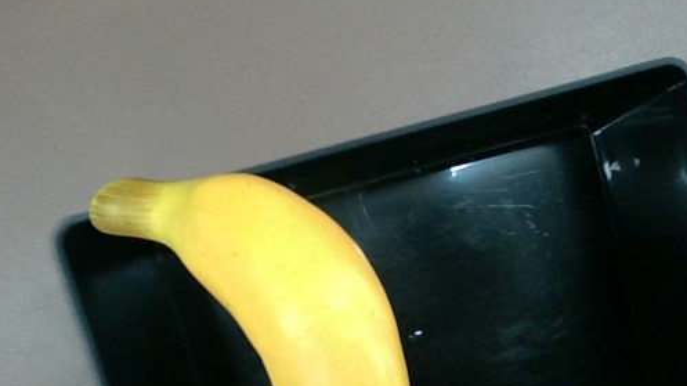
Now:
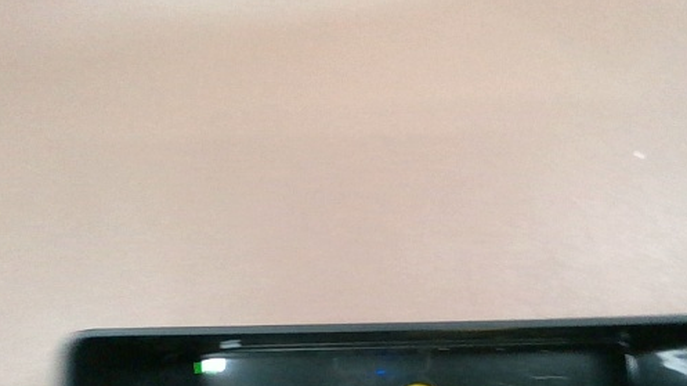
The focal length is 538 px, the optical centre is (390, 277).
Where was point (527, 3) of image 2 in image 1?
out of view
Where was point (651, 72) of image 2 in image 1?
out of view
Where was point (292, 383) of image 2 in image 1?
hidden
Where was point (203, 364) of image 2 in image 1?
hidden
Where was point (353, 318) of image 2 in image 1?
hidden
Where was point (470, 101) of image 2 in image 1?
out of view
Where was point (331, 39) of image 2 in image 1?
out of view
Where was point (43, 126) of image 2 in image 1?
out of view
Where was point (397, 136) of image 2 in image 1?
out of view
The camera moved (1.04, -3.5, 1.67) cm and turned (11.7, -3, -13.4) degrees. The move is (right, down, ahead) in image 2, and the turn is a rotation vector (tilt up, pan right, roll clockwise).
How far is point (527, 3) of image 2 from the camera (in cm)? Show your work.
In image 1: out of view, so can't triangulate
Depth by eye ≈ 37.6 cm
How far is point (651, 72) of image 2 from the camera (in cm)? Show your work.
In image 1: out of view, so can't triangulate
Depth by eye ≈ 36.9 cm
